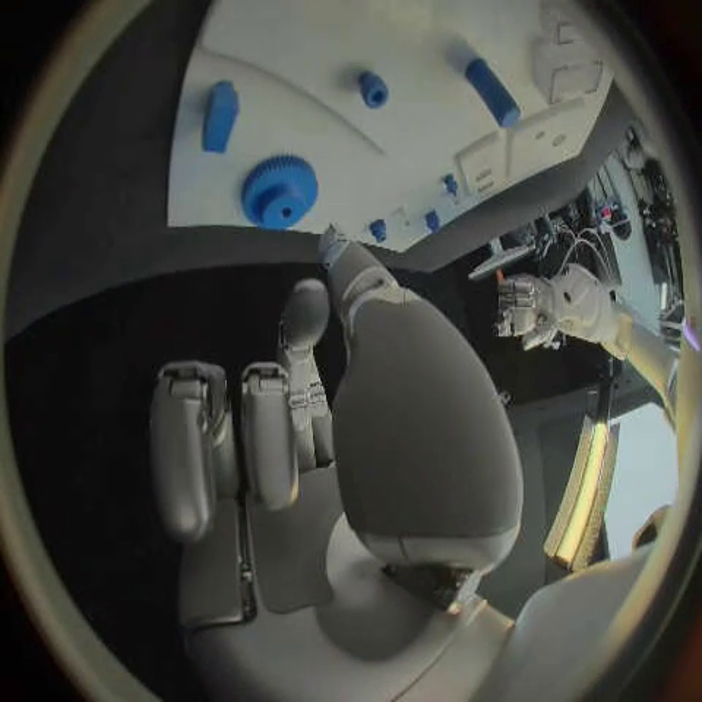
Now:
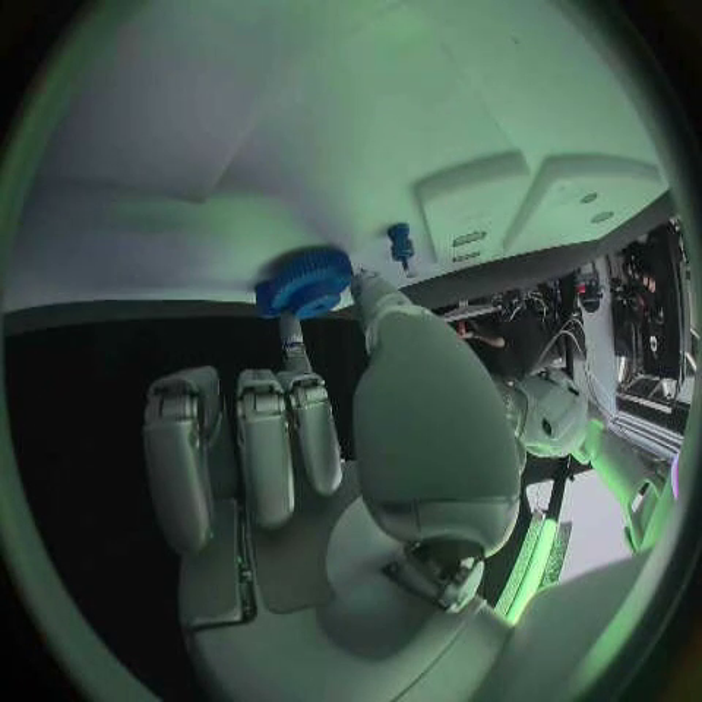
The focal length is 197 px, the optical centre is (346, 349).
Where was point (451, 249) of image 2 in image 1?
[475, 183]
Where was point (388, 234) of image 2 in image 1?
[443, 181]
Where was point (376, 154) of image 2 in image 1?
[444, 147]
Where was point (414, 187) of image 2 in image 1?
[456, 157]
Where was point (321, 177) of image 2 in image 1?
[425, 157]
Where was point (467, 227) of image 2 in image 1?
[481, 169]
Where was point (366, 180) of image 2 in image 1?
[439, 157]
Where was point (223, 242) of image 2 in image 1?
[378, 187]
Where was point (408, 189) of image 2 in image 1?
[453, 158]
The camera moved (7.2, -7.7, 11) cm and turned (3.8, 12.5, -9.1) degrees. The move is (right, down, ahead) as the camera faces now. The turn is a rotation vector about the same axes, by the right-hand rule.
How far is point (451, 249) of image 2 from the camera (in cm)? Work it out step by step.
Match in image 1: (475, 183)
Lens distortion: too large to triangulate
Estimated depth ≈ 12.8 cm
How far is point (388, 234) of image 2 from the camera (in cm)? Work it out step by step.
Match in image 1: (443, 181)
Lens distortion: too large to triangulate
Estimated depth ≈ 11.4 cm
